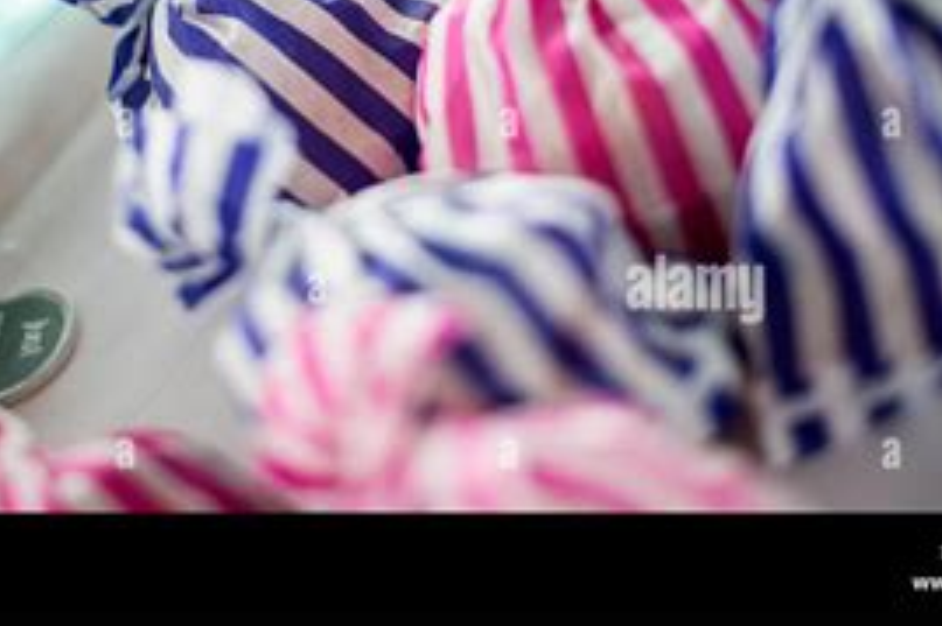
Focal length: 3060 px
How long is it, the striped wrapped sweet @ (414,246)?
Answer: 13.0 centimetres
